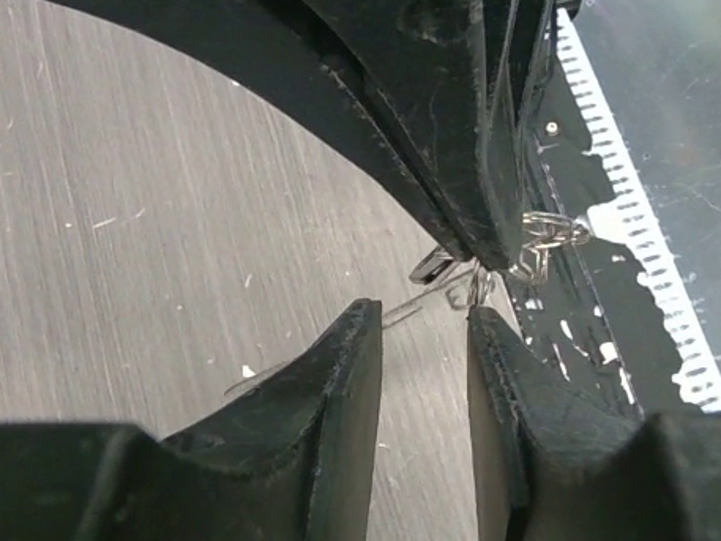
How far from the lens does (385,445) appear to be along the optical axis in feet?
1.543

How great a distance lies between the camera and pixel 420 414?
47.5 centimetres

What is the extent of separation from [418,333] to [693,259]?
0.215 meters

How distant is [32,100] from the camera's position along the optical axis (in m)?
0.542

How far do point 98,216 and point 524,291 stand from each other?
1.036 ft

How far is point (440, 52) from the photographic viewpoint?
8.3 cm

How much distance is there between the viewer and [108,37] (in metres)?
0.554

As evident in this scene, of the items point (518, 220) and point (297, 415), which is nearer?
point (297, 415)

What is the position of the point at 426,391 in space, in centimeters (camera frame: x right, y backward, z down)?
(4.7, -47.8, 8.4)

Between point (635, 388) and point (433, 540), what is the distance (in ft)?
0.570

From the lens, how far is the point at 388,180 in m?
0.118

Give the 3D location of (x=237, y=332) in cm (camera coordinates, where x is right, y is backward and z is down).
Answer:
(-8.4, -49.2, 4.2)

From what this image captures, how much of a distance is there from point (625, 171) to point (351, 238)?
219 millimetres

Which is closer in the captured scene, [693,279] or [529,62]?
[529,62]

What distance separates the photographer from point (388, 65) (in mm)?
86

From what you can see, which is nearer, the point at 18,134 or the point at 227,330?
the point at 227,330

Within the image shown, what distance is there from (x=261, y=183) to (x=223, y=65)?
43.4 cm

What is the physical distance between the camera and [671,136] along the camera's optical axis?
0.516 meters

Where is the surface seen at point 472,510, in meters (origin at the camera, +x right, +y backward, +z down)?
(0.076, -0.458, 0.160)

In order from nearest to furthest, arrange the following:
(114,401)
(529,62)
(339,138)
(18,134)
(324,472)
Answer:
(324,472), (339,138), (529,62), (114,401), (18,134)

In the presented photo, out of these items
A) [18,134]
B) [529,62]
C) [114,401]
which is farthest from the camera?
[18,134]

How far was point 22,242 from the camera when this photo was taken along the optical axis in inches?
20.23

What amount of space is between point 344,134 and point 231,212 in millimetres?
419
